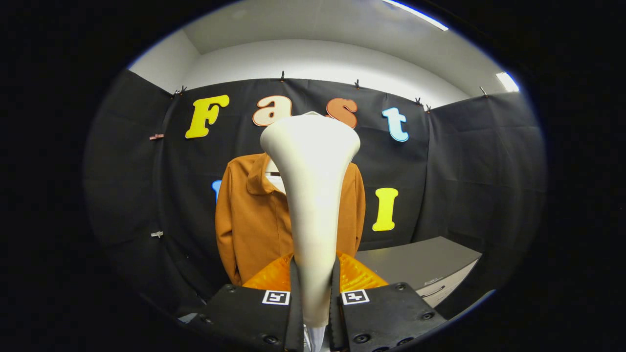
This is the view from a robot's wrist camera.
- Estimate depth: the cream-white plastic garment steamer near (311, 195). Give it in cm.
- Around 10.6 cm
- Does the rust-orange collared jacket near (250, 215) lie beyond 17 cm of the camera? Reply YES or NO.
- YES
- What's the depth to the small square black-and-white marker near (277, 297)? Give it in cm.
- Around 6.1 cm
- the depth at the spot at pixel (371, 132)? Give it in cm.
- Around 88.4 cm
